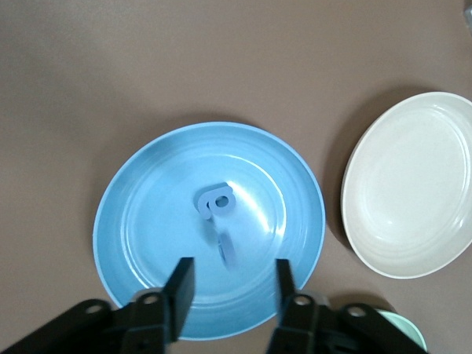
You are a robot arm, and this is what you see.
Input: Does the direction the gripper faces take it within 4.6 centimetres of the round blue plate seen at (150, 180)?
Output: nope
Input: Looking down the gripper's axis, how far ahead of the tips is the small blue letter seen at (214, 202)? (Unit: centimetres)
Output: about 10.3 centimetres
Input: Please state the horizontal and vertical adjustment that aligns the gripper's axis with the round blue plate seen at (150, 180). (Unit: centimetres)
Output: 7.4 centimetres to the left / 4.5 centimetres up
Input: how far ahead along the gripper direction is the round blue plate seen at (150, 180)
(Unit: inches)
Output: about 3.5 inches
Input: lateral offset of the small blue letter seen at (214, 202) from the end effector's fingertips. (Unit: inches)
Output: 0.9 inches to the left
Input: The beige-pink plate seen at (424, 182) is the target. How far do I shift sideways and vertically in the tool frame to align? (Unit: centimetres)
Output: 19.8 centimetres to the right / 3.2 centimetres up
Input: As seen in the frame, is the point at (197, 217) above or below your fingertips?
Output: above
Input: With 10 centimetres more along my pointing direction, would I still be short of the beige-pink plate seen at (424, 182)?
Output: yep
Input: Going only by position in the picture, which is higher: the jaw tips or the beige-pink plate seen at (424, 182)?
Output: the beige-pink plate seen at (424, 182)
